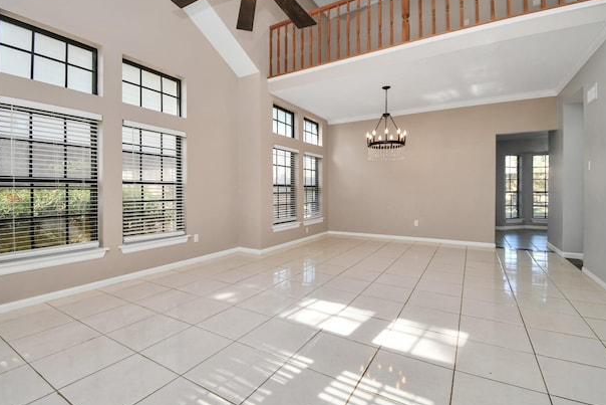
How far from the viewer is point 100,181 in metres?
3.34

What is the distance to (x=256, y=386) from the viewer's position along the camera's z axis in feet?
5.60

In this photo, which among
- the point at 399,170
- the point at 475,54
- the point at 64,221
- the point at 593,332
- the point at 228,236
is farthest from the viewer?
the point at 399,170

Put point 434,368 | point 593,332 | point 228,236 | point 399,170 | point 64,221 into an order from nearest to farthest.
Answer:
point 434,368 → point 593,332 → point 64,221 → point 228,236 → point 399,170

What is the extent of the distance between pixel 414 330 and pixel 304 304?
104 cm

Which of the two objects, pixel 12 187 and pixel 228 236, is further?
pixel 228 236

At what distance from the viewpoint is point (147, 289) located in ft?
10.8

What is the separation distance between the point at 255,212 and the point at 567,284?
4.34m

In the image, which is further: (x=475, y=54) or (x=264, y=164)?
(x=264, y=164)

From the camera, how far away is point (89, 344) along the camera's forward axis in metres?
2.15

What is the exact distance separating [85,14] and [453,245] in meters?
6.74

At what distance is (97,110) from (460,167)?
6084 mm

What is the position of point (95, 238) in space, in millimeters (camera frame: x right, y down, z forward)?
(-2422, 420, 3379)

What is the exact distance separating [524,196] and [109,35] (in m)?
10.4

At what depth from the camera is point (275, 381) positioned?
1750 mm

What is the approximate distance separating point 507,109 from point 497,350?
16.5 feet

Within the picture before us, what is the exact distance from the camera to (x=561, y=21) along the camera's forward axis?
10.5 feet

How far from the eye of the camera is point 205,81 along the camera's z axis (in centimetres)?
456

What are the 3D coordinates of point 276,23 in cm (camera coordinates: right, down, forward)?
(-49, -326, 527)

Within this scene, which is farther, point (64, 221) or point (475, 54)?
point (475, 54)

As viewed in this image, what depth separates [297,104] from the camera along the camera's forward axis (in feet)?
19.4

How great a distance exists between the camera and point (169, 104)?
13.7 ft

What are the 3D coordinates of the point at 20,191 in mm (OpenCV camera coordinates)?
(-2766, -110, 2815)
